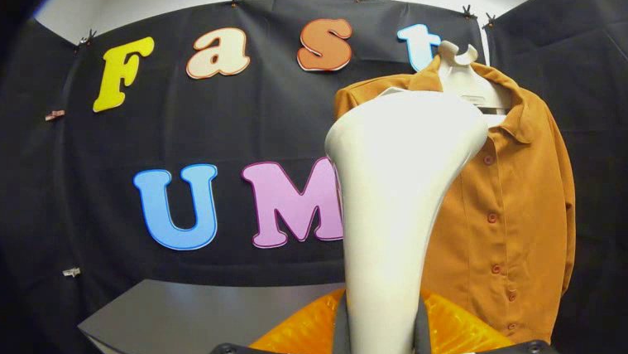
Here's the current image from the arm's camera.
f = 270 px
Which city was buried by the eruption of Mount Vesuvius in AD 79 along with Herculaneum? Pompeii was buried along with Herculaneum.
Would you say the spot at pixel 576,167 or the white garment steamer at 390,214 is farther from the camera? Probably the spot at pixel 576,167.
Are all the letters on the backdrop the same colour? No, they differ.
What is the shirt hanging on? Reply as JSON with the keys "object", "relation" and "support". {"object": "shirt", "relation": "on", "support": "white hanger"}
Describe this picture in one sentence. A gripper with orange fingers holds a smooth white object in front of an orange button-up shirt on a hanger, with colourful letters on a black cloth behind.
How far from the camera would you say the grey tabletop at 196,326 is? Roughly 37.8 centimetres from the viewpoint.
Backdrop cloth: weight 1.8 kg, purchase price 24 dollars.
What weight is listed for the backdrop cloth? The backdrop cloth's listed weight is 1.8 kg.
Tell me the distance from the camera to the orange button-up shirt at 510,221. 33.9 centimetres, roughly.
